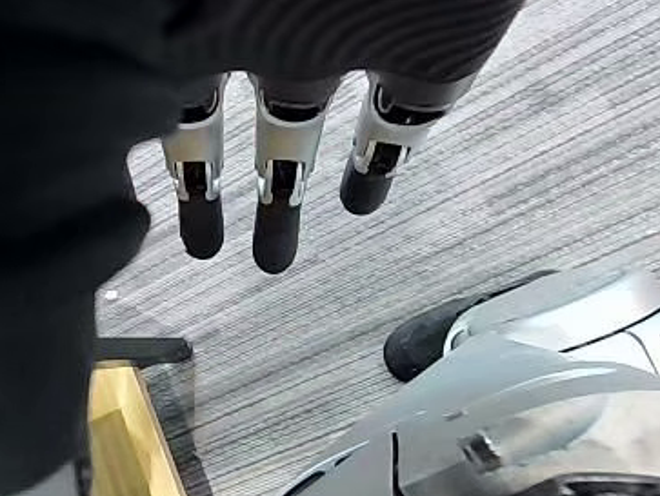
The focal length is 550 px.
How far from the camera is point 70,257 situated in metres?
0.051

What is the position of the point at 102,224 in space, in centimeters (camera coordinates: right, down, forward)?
(-2.4, -0.2, 5.4)

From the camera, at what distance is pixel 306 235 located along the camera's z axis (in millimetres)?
571

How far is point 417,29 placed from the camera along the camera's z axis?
0.265 feet

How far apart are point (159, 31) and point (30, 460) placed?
0.158 feet

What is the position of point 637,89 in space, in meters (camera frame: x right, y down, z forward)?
(0.264, -0.136, 0.538)

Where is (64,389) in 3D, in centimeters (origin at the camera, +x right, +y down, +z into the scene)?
(-3.0, 1.6, 5.7)

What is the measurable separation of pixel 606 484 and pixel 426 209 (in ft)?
1.537

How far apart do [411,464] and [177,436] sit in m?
0.524

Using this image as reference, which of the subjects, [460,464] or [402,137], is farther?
[402,137]

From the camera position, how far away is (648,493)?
0.093 metres

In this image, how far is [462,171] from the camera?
0.554 m

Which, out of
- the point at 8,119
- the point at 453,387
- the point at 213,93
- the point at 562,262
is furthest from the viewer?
the point at 562,262

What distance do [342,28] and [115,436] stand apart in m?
0.515

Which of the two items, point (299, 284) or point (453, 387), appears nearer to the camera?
point (453, 387)

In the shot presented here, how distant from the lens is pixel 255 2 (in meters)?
0.066

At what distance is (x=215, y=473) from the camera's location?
1.816 ft

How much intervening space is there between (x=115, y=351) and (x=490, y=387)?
405 millimetres

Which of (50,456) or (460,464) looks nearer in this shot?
(50,456)

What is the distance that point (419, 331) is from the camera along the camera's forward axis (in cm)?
52.9

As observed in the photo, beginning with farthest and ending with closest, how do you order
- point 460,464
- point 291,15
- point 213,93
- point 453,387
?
1. point 453,387
2. point 213,93
3. point 460,464
4. point 291,15

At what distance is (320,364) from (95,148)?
0.516m

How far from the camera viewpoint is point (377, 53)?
8.5 centimetres
